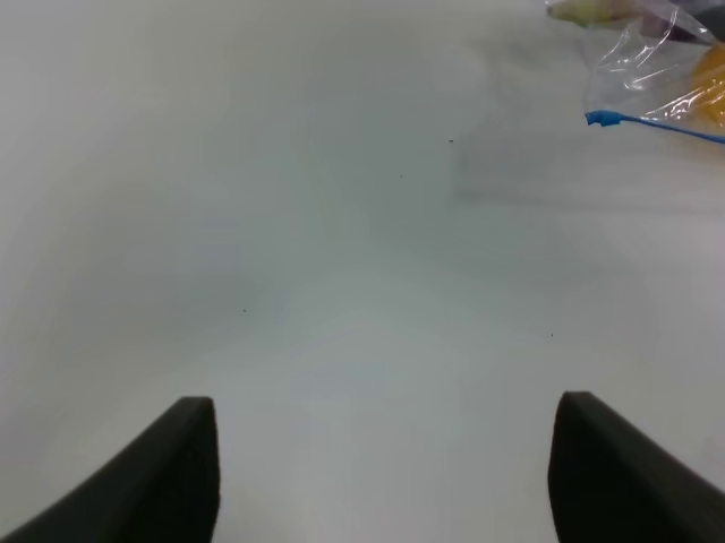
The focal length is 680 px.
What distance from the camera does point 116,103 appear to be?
1.644 feet

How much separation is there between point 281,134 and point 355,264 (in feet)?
0.408

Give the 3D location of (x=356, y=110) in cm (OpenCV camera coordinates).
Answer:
(-0.9, -12.4, 51.3)

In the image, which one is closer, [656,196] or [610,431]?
[610,431]

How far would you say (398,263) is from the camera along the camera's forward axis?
0.437 metres

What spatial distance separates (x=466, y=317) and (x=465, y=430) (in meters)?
0.072

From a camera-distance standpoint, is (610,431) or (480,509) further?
(480,509)

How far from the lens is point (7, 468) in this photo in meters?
0.356

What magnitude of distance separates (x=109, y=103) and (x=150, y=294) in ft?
0.553

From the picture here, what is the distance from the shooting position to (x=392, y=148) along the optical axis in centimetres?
49.1

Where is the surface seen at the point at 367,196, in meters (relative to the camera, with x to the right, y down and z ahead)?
(-0.001, -0.054, 0.466)

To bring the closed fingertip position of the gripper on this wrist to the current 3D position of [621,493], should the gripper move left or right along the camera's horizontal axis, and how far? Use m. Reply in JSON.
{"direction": "right", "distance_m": 0.030}

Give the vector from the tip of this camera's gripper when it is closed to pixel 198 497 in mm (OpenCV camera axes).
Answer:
(-28, 3, -22)

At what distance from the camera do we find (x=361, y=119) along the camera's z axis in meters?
0.508

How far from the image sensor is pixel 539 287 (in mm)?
432

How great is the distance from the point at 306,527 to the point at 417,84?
33.8 cm

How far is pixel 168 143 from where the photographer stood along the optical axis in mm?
482

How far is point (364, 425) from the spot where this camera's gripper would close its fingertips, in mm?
260

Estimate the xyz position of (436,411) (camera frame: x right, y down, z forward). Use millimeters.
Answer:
(38, 76, 385)

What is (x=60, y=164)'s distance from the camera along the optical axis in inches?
18.34

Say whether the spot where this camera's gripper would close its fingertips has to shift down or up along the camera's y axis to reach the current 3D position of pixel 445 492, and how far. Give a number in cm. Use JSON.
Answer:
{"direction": "down", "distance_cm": 8.3}

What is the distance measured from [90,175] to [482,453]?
0.309m

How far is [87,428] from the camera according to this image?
37.2 cm

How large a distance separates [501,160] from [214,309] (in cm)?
22.6

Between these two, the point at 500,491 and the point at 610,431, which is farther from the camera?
the point at 500,491
